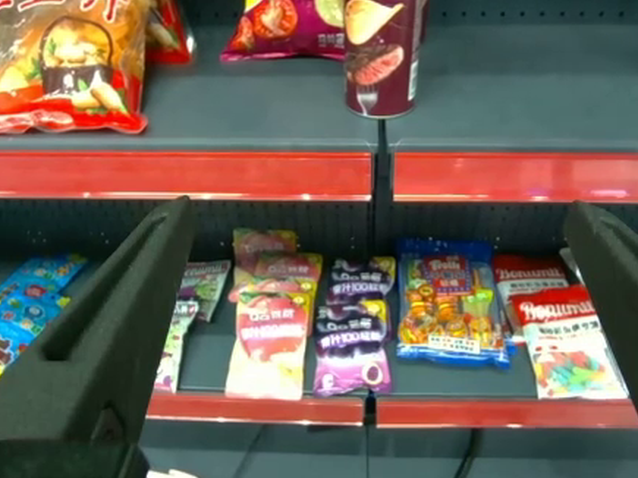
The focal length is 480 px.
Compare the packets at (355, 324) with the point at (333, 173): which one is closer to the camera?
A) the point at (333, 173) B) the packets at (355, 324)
A

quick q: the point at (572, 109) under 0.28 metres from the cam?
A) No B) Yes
A

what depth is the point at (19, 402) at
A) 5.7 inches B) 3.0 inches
B

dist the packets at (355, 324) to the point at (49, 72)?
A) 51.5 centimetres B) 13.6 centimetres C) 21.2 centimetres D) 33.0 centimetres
A

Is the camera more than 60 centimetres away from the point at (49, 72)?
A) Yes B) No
B

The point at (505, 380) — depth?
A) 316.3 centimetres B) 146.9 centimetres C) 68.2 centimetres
C

